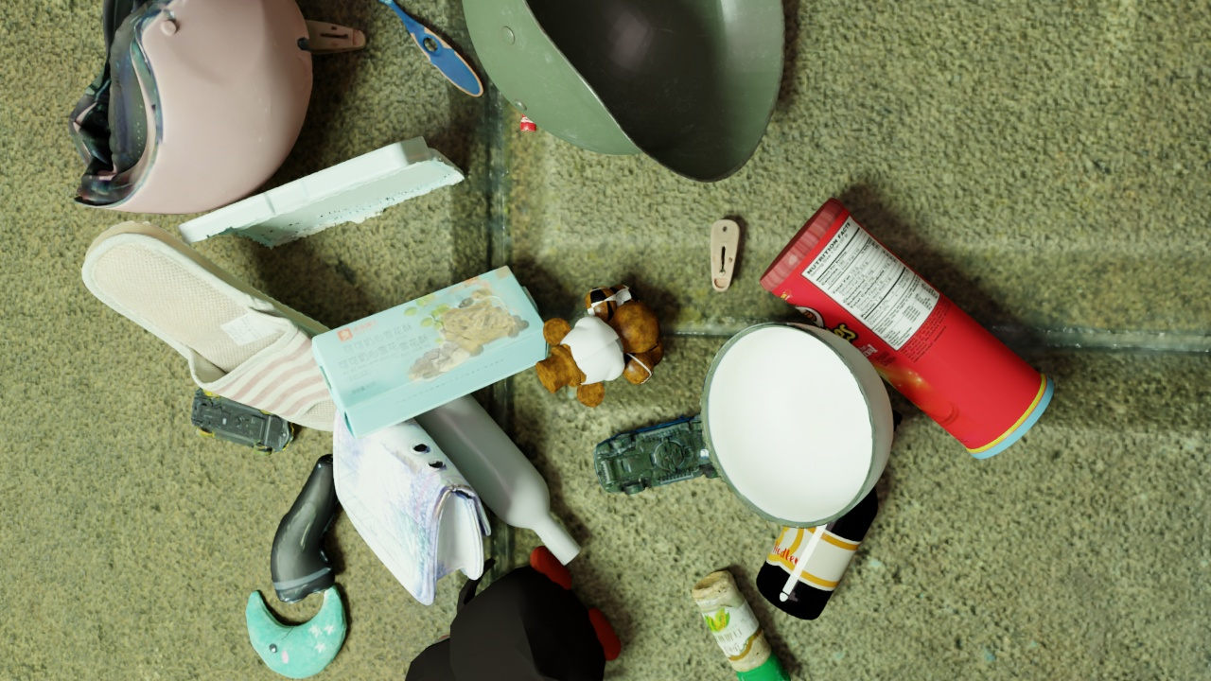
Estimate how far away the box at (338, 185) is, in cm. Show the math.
Edges: (189, 243), (436, 151)
Real size parallel to the image plane ≈ 21.5 cm
Size in pixels = √((436 - 189)² + (243 - 151)²) = 264 px
Focal length ≈ 870 px
Distance from the camera = focal length × real size / size in pixels = 870 × 21.5 / 264 = 70.9 cm
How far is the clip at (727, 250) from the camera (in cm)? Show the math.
Edges: (725, 218), (725, 291)
Real size parallel to the image plane ≈ 5.9 cm
Size in pixels = 291 - 218 = 73 px
Distance from the camera = focal length × real size / size in pixels = 870 × 5.9 / 73 = 70.3 cm
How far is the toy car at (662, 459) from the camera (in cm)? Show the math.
Edges: (595, 471), (705, 443)
Real size parallel to the image plane ≈ 9.6 cm
Size in pixels = √((705 - 595)² + (471 - 443)²) = 114 px
Distance from the camera = focal length × real size / size in pixels = 870 × 9.6 / 114 = 73.3 cm
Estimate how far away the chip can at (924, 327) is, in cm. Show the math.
Edges: (793, 237), (1024, 433)
Real size parallel to the image plane ≈ 23.2 cm
Size in pixels = √((1024 - 793)² + (433 - 237)²) = 303 px
Distance from the camera = focal length × real size / size in pixels = 870 × 23.2 / 303 = 66.6 cm
